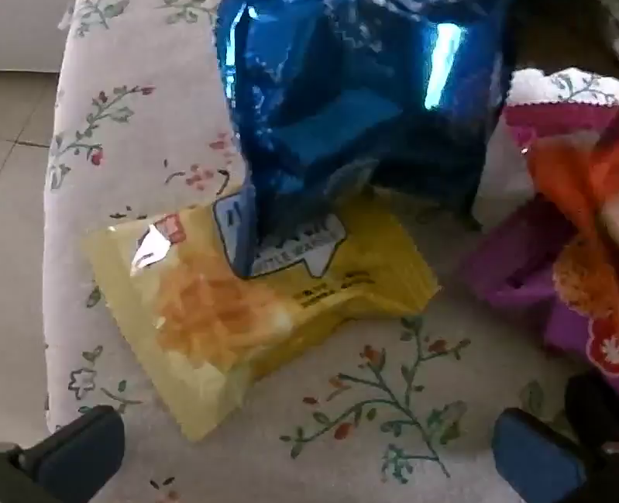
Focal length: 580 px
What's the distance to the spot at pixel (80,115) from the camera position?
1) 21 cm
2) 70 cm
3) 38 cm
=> 1
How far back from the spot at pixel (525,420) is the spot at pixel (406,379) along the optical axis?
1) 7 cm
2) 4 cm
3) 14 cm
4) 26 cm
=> 2
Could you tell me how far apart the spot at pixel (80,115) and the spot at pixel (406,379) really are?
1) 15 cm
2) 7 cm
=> 1
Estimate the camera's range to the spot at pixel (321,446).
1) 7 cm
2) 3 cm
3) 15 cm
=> 3
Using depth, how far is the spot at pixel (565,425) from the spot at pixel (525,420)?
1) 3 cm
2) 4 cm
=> 2
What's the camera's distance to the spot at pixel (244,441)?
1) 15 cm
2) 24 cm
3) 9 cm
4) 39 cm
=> 1
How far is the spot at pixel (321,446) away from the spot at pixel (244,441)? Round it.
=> 2 cm
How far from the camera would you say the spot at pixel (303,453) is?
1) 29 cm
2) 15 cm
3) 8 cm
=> 2
